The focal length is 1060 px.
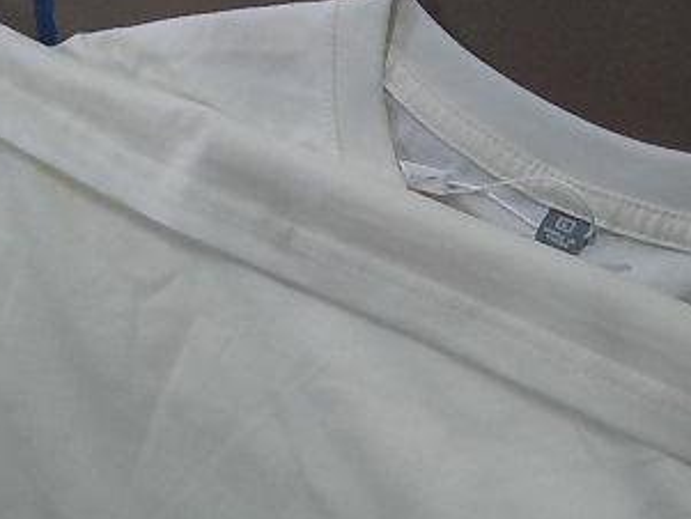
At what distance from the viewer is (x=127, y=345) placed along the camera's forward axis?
0.400 m

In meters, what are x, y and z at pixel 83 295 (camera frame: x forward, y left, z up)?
(0.407, 0.101, -0.014)

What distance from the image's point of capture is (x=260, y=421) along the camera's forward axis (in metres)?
0.377

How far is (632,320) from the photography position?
320 millimetres

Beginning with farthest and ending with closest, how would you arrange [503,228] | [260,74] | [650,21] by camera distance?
[260,74]
[503,228]
[650,21]

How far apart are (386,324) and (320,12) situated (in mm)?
109

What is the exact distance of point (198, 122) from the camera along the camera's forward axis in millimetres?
381

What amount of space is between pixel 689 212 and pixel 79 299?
227 mm

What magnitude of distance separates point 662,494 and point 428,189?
4.68 inches

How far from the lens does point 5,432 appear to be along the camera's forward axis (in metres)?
0.422

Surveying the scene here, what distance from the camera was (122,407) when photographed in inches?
15.78

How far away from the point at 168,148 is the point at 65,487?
5.46 inches

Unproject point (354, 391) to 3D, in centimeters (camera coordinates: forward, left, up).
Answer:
(36.2, -0.3, -4.5)

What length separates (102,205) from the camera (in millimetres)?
403

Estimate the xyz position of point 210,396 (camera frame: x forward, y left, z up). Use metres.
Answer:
(0.386, 0.049, -0.050)

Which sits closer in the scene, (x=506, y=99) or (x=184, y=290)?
(x=506, y=99)

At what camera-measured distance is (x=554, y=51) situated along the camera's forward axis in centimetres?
33.1

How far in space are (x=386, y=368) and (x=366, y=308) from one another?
0.069 ft

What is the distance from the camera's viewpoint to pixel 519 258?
0.333 metres

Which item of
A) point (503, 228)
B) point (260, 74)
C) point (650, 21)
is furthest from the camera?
point (260, 74)

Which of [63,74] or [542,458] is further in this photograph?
[63,74]

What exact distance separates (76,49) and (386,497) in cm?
20.5

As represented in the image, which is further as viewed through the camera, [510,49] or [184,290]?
[184,290]
